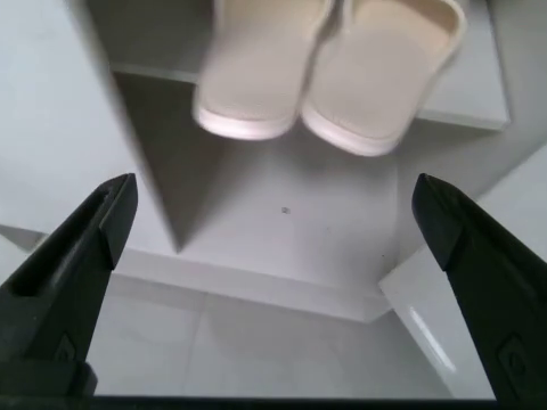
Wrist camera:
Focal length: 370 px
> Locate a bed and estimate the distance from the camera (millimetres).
not found
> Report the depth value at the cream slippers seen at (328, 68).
274 mm
